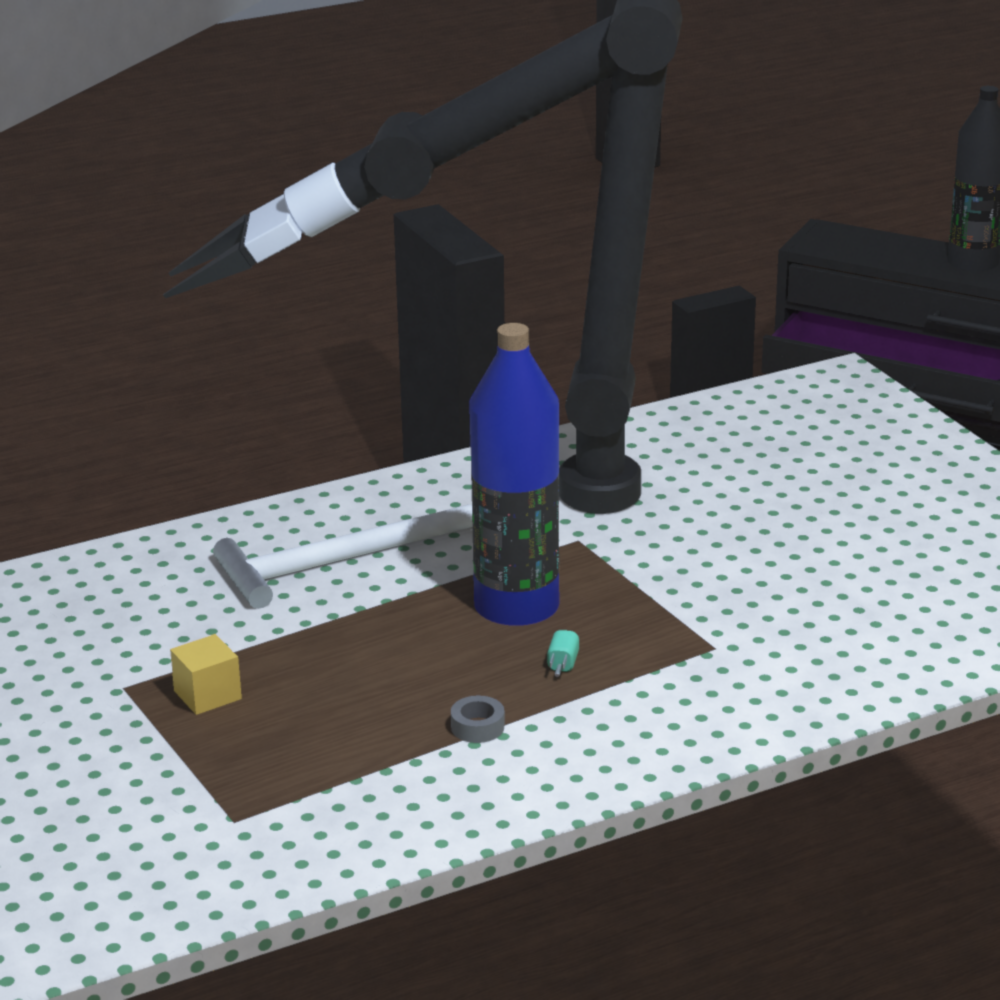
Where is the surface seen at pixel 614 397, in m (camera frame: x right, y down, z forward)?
(0.123, -0.110, 2.455)

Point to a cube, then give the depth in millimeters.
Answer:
(205, 674), 2181 millimeters

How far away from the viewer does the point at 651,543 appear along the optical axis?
246.6 centimetres

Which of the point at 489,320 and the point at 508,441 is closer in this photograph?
the point at 508,441

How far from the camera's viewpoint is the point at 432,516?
2.47m

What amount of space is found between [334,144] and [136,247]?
772 millimetres

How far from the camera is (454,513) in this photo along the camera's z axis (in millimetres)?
2480

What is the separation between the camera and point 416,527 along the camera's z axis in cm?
246.1

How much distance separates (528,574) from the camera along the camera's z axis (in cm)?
229.7

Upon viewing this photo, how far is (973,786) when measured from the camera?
3.42 m

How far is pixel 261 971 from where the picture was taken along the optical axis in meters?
3.09

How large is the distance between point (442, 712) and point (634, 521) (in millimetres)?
416

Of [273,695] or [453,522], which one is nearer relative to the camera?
[273,695]

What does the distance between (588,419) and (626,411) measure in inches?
1.68

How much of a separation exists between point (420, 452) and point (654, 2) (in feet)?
5.96

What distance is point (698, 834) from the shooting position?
10.938 feet

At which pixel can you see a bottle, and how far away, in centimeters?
(515,486), 224.6 centimeters

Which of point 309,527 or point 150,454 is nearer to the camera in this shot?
point 309,527

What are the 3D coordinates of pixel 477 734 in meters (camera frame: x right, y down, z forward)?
(-0.021, 0.220, 2.143)
